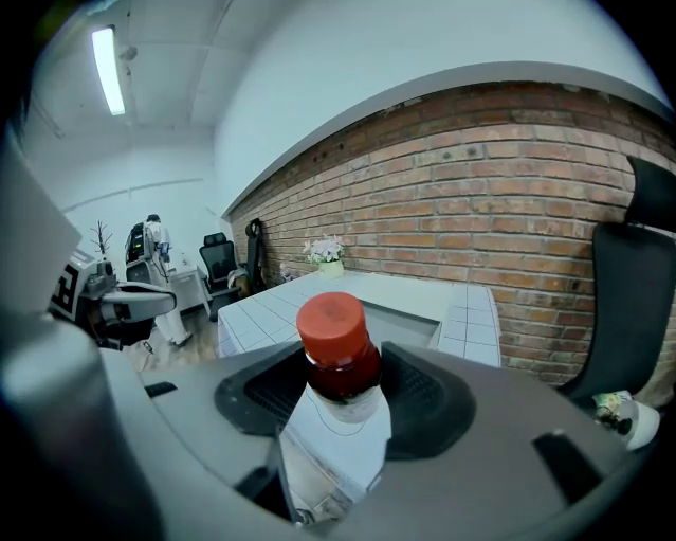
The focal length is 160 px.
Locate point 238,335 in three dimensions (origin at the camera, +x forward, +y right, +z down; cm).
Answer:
(38.3, -27.3, 17.8)

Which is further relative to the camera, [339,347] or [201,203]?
[201,203]

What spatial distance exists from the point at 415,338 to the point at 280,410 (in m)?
0.299

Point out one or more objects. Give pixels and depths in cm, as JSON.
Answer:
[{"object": "small bottle", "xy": [335, 343], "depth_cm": 7.0}]

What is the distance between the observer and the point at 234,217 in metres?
2.141

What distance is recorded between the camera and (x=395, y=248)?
0.637 meters

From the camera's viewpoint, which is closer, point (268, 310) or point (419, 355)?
point (419, 355)

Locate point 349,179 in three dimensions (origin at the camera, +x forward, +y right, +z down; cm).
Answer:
(68.4, 5.4, -42.7)

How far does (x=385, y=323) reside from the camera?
0.353m

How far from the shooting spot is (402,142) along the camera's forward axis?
477mm

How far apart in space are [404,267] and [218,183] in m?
2.973

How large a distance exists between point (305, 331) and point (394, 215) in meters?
0.629

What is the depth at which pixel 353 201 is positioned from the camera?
27.82 inches

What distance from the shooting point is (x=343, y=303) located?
8.5 centimetres

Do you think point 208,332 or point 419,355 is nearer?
point 419,355

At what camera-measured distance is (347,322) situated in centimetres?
7.4

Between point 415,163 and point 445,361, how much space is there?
2.103 feet

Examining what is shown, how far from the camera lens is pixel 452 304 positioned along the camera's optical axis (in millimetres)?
393
